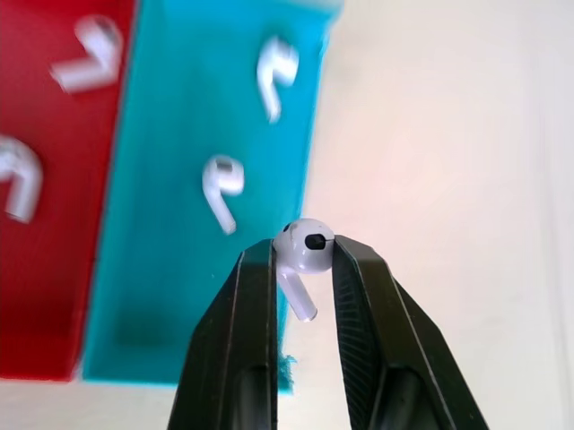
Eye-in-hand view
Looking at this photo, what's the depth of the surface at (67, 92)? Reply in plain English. The depth is 18.0cm.
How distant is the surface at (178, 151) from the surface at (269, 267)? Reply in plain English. ~12.7cm
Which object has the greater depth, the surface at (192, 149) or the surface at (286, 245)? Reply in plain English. That would be the surface at (192, 149).
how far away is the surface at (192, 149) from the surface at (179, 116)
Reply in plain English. I get 1.9cm.
